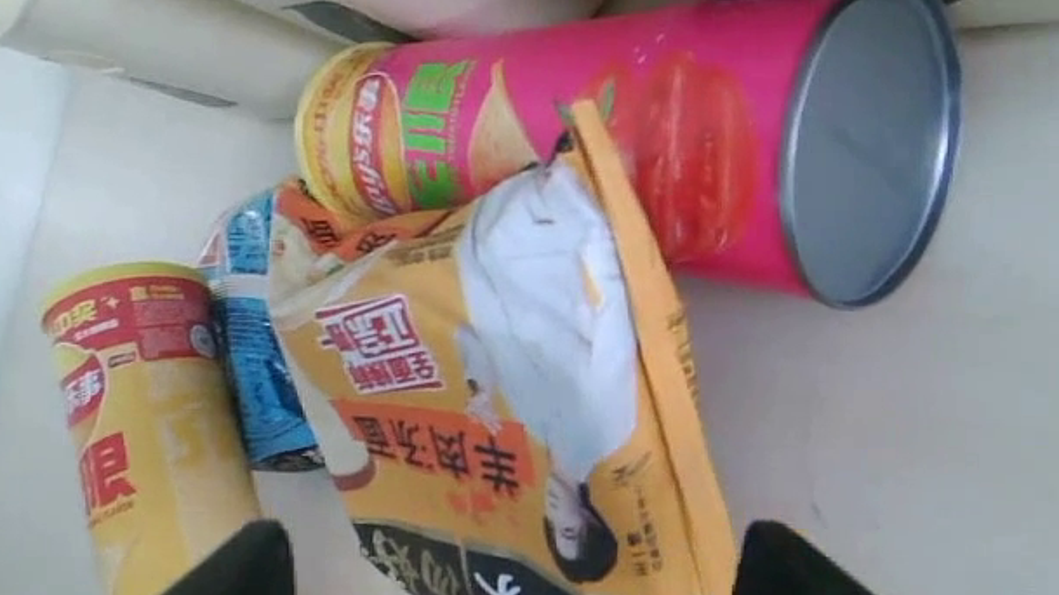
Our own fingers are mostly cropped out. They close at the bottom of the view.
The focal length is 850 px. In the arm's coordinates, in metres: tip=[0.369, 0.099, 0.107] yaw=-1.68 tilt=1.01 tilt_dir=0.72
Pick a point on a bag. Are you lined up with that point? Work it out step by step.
Bag: pixel (520, 442)
Where the gripper would land, going straight down: (889, 586)
Offset right in the picture ≈ -0.052 m
Offset up in the picture ≈ 0.030 m
Picture right, in the arm's axes = (cos(yaw), sin(yaw)) = (cos(-1.68), sin(-1.68)) = (-0.109, -0.994)
Picture up, in the arm's axes = (-sin(yaw), cos(yaw)) = (0.994, -0.109)
Move = offset right · picture right + offset up · picture up = -0.052 · (-0.109, -0.994) + 0.030 · (0.994, -0.109) = (0.035, 0.048) m
Goal = tip + move = (0.369, 0.099) + (0.035, 0.048) = (0.404, 0.147) m
Distance to move = √(0.035² + 0.048²) = 0.059 m
Lined up (within 0.02 m)? 0.059 ≥ 0.02, so no
